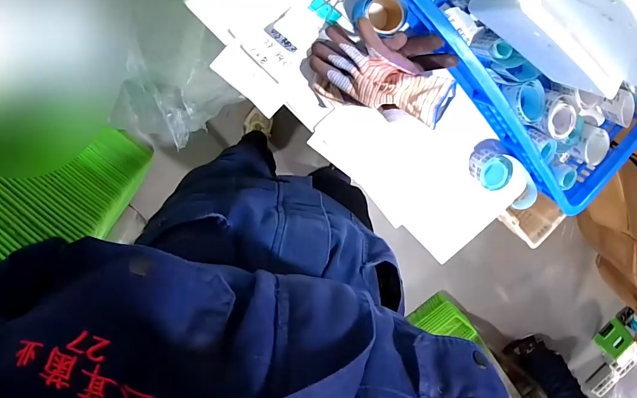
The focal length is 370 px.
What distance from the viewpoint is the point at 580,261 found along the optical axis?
1664 millimetres

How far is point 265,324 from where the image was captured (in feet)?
0.606

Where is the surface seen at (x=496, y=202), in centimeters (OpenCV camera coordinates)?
(30.4, 0.5, 58.3)

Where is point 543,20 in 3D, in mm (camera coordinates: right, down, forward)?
(209, -179, 276)

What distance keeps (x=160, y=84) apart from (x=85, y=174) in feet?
0.990

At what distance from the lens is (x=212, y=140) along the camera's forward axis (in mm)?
1231

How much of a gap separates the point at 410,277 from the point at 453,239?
1061 millimetres

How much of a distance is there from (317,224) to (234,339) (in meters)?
0.254

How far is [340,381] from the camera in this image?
0.153m

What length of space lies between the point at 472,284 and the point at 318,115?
1500 mm

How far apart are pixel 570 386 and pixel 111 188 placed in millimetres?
2357

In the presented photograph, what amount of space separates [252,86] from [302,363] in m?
0.379

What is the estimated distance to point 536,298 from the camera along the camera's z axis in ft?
5.734

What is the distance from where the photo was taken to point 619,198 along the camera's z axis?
3.209 ft

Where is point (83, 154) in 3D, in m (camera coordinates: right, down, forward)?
(-0.655, -0.124, 0.861)

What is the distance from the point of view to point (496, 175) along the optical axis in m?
0.526

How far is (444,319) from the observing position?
1562mm

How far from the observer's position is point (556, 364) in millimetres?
1711
